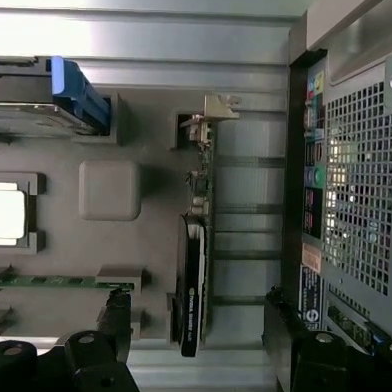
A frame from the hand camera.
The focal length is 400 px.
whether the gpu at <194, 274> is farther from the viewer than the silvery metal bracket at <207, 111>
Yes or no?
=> yes
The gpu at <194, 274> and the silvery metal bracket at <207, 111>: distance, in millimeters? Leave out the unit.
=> 108
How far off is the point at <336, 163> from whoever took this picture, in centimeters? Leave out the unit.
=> 26.5
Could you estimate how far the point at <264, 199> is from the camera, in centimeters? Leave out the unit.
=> 33.9
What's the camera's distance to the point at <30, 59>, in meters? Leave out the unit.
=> 0.170
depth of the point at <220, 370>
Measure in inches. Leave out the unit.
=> 13.6
